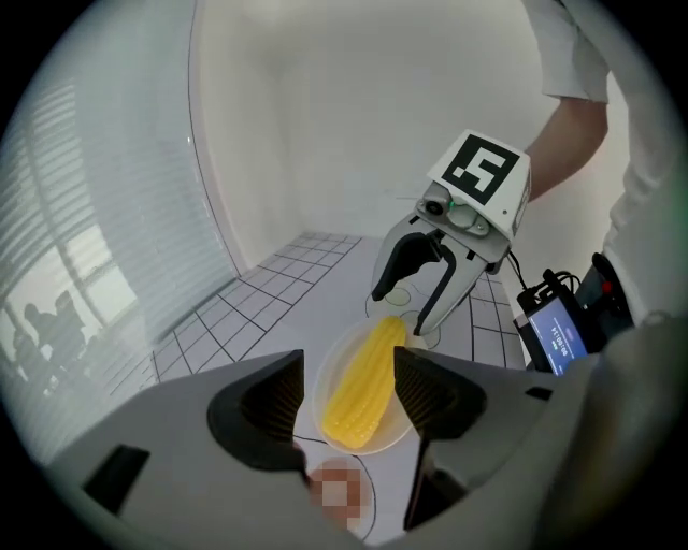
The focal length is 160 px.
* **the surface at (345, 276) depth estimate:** 34 centimeters
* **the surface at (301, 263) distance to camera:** 41 centimeters
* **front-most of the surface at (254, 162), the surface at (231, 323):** The surface at (231, 323)
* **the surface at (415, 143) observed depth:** 31 centimeters
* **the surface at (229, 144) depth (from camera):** 28 centimeters
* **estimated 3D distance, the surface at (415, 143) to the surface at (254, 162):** 42 centimeters
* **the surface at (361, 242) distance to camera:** 48 centimeters
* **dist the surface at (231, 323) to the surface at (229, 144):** 42 centimeters
